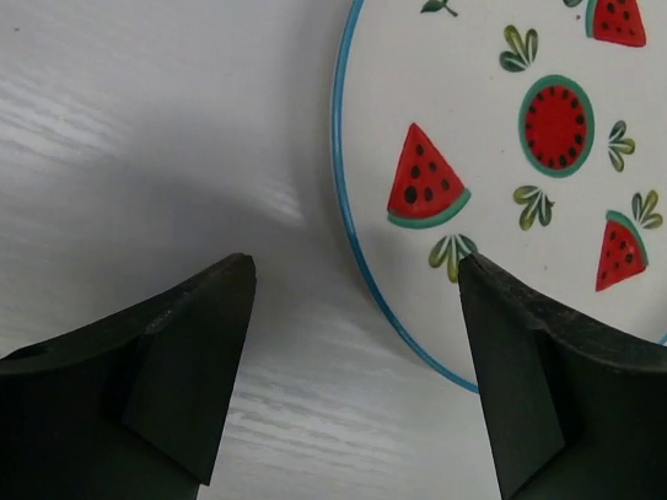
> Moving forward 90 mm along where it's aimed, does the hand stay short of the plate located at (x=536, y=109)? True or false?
False.
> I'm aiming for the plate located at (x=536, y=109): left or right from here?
I'd say right.
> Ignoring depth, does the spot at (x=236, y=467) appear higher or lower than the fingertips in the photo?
The spot at (x=236, y=467) is lower in the photo.
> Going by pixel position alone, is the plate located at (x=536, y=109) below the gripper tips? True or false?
False.
